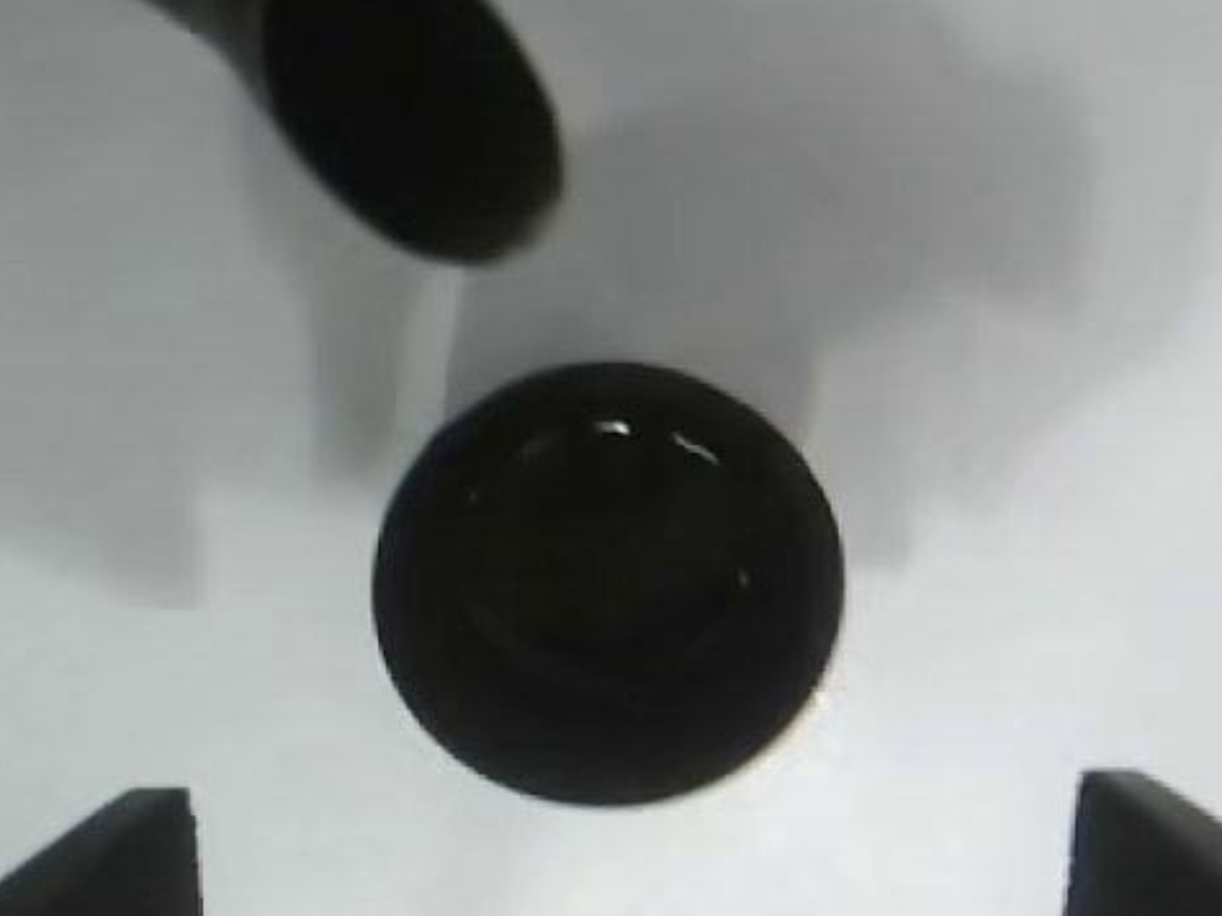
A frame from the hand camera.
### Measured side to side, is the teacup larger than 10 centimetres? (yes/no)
no

